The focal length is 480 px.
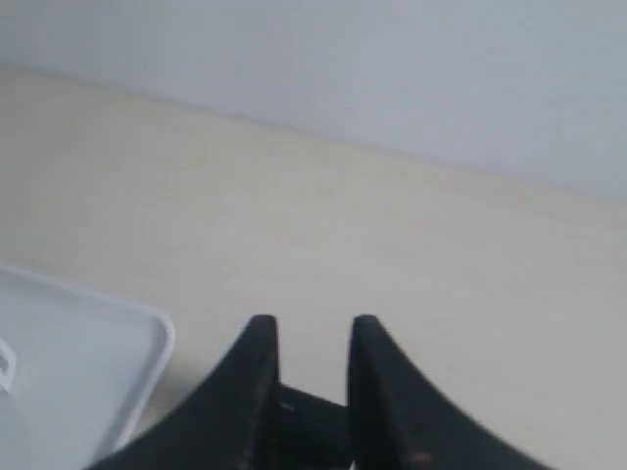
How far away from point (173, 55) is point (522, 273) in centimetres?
43.2

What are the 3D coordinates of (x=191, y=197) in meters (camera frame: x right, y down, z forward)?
(-0.127, -0.020, 0.509)

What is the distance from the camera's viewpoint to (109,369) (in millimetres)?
384

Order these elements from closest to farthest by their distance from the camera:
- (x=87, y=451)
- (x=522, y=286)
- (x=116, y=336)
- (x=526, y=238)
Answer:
(x=87, y=451) → (x=116, y=336) → (x=522, y=286) → (x=526, y=238)

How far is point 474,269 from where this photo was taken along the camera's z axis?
0.469m

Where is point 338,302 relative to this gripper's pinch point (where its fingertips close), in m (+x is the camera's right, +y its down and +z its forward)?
(0.022, 0.045, 0.318)

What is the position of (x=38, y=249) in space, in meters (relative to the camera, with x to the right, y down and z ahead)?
(-0.256, 0.031, 0.457)

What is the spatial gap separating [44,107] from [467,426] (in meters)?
0.645

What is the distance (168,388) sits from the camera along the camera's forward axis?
1.243 feet

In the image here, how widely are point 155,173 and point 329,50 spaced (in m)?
0.228

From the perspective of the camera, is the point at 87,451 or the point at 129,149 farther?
the point at 129,149

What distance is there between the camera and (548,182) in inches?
21.36

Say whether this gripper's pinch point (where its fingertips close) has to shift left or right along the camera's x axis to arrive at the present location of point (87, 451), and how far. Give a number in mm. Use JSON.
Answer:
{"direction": "left", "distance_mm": 161}

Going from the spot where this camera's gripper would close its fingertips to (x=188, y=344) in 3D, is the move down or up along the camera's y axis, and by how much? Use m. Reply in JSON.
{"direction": "down", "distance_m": 0.073}

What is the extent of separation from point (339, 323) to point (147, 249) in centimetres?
19.6

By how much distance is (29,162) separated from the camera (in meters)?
0.529

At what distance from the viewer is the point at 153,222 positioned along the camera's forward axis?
0.484 meters

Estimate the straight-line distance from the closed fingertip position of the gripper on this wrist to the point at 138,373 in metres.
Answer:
0.311

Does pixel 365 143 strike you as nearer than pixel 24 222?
No

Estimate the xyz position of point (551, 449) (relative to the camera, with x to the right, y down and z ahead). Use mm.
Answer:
(179, 176, 365)

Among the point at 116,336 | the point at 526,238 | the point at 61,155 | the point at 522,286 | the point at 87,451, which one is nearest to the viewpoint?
the point at 87,451

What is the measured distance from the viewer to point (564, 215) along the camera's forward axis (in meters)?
0.522

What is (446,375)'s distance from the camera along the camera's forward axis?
398mm

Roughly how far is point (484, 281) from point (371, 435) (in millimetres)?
424

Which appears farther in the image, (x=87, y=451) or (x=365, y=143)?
(x=365, y=143)

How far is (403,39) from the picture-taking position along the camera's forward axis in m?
0.456

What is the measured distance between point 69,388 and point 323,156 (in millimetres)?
341
